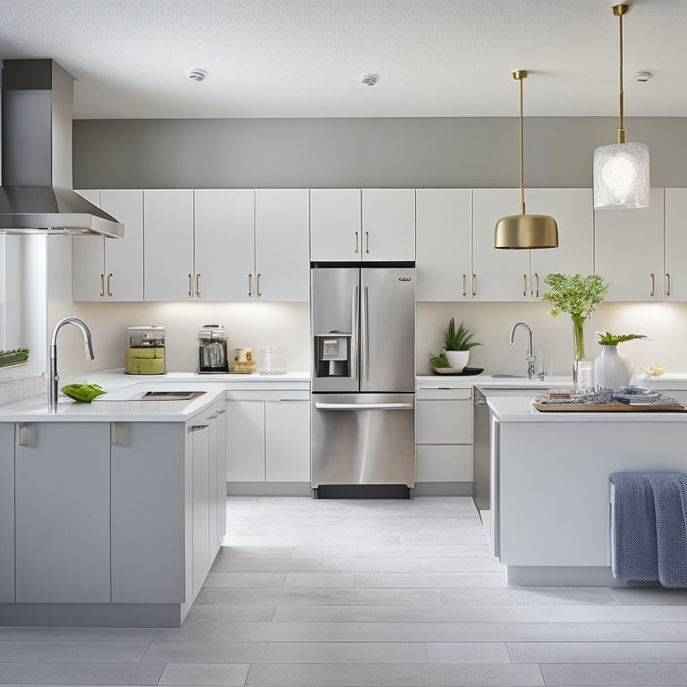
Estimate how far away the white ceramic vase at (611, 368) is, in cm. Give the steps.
Opposite edges: (614, 345), (614, 390)
Actual span ≈ 22.8 cm
Apparent span = 390 - 345 = 45 px
Focal length ≈ 710 px
Distance from the camera = focal length * actual span / apparent span = 710 * 22.8 / 45 = 359.7 cm
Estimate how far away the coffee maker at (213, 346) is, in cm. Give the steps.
Opposite edges: (213, 324), (213, 373)
Actual span ≈ 37.0 cm
Apparent span = 373 - 324 = 49 px
Distance from the camera = focal length * actual span / apparent span = 710 * 37.0 / 49 = 536.1 cm
